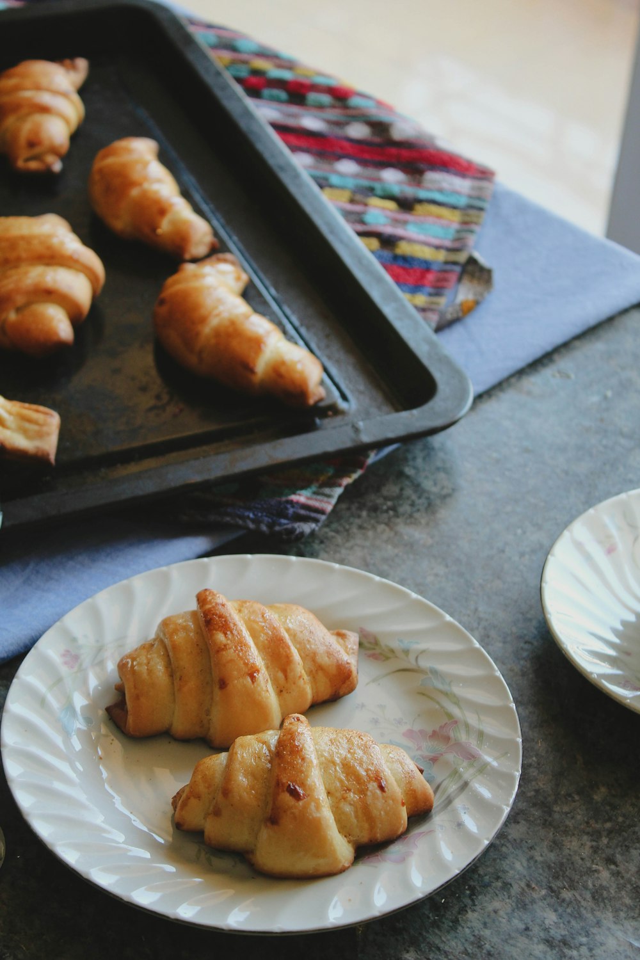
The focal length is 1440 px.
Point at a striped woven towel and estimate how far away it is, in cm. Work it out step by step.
Position in the image: (386, 219)
Opposite edges: (313, 530), (367, 96)
Size in the image = √((367 − 313)² + (530 − 96)²) = 437 px
Real size ≈ 26.2 cm
Depth = focal length × real size / size in the image = 1440 × 26.2 / 437 = 86.3 cm
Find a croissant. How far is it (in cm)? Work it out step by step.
Position in the image: (303, 798)
Opposite edges: (174, 808), (431, 790)
Size in the image = √((431 − 174)² + (808 − 790)²) = 258 px
Real size ≈ 9.1 cm
Depth = focal length × real size / size in the image = 1440 × 9.1 / 258 = 50.8 cm
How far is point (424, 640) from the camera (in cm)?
57.2
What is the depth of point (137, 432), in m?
0.68
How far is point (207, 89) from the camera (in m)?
0.90
